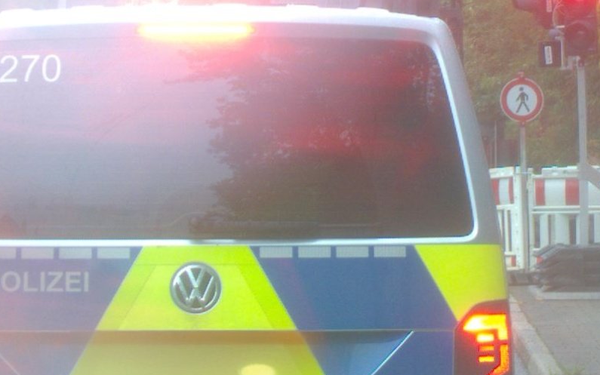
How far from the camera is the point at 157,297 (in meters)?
6.98

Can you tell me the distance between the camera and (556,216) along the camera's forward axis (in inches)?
955

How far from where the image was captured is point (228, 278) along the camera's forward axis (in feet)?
22.9

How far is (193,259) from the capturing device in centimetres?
697

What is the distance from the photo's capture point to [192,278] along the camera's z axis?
6962 millimetres

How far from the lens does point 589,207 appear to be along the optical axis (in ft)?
79.4
